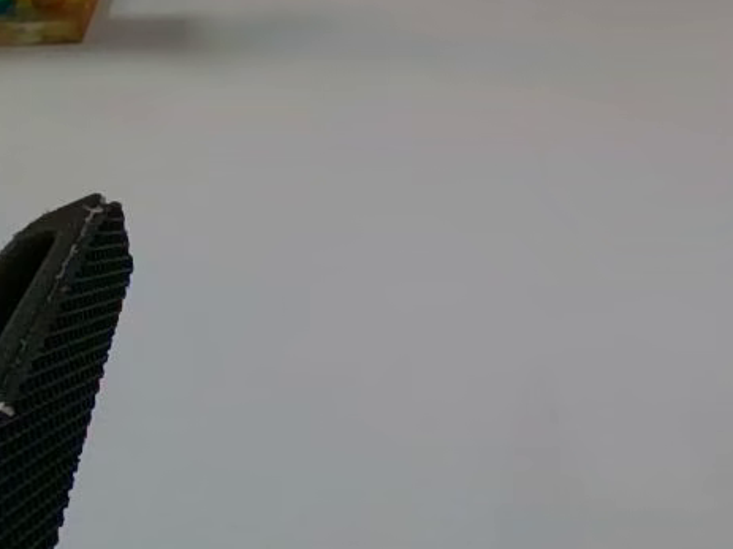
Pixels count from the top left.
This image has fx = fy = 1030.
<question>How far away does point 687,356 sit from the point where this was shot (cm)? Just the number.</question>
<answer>35.7</answer>
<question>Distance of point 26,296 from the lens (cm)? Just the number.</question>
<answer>10.5</answer>
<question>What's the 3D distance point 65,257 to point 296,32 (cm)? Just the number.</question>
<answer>44.5</answer>
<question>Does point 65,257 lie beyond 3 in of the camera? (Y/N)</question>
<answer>Y.</answer>
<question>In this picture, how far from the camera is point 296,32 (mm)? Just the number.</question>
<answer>538</answer>
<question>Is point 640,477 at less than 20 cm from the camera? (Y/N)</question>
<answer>N.</answer>
